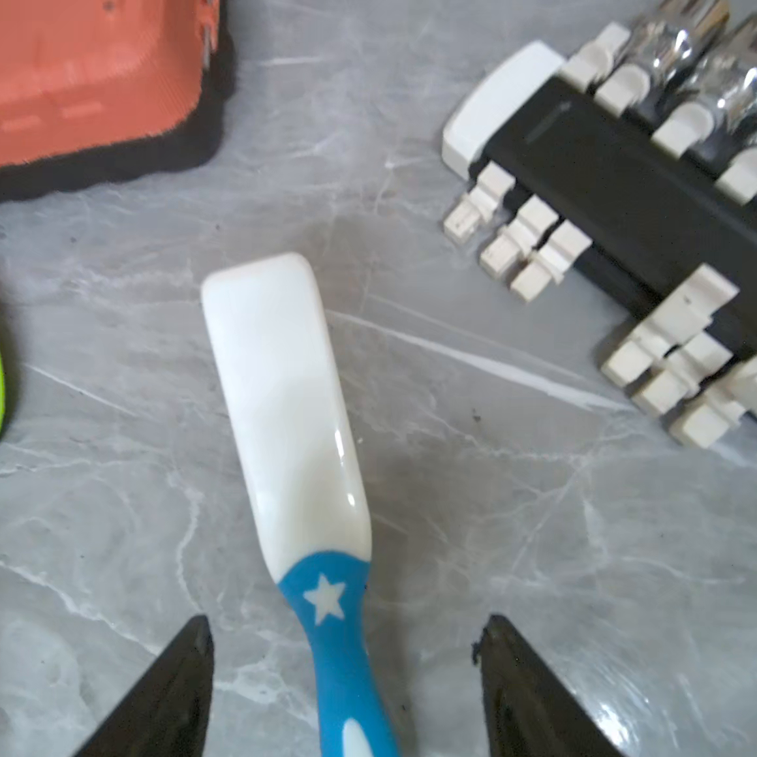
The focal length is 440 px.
How far is it, along the gripper's heading, from the fingertips to the socket rail at pixel (667, 196)? Tell me briefly. -> 9.5cm more.
For alignment with the socket rail at pixel (667, 196), what lateral step should the arm take? Tell me briefly. -> Roughly 10.6cm right.
which way to nudge the arm for the blue-and-white brush at pixel (288, 406), left or right
Tell me briefly. -> Left, I think.
